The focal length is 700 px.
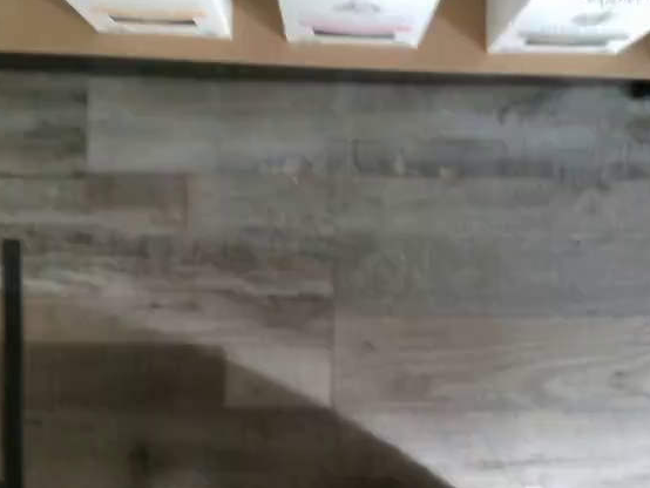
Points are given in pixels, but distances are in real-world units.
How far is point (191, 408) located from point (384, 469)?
20.3 cm

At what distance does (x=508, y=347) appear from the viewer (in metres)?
0.714

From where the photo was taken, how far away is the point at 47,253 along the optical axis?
28.20 inches

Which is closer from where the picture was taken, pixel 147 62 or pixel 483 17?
pixel 483 17

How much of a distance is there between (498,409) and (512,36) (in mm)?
363

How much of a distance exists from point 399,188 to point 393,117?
0.237 feet

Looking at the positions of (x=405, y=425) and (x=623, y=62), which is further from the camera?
(x=405, y=425)

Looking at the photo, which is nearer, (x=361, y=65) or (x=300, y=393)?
(x=361, y=65)

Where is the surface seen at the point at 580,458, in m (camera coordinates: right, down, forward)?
(0.261, 0.219, 0.715)

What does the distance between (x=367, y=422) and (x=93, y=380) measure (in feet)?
0.908

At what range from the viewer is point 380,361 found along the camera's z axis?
0.713 metres

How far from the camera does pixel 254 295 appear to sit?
71.5 centimetres

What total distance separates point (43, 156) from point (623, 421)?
2.107ft

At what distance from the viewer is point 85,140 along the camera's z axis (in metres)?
0.718

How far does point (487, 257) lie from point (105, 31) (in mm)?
421

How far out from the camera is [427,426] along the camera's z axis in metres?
0.712

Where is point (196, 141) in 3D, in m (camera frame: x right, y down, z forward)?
(-0.129, -0.103, 0.719)

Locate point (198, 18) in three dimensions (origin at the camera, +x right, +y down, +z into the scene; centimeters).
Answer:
(-10.4, -18.7, 59.8)

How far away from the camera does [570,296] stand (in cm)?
71.6

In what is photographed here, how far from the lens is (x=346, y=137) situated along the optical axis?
72.0 centimetres

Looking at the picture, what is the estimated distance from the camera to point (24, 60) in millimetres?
715
